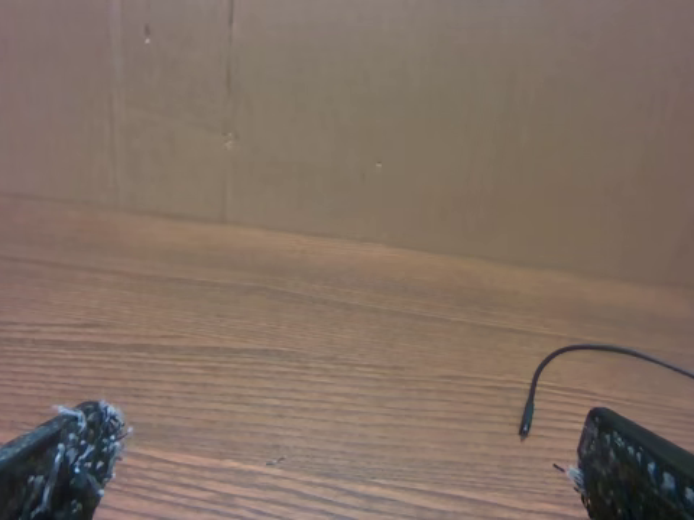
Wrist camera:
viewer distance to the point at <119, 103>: 586 mm
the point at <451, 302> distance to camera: 521 mm
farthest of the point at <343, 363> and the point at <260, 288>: the point at <260, 288>
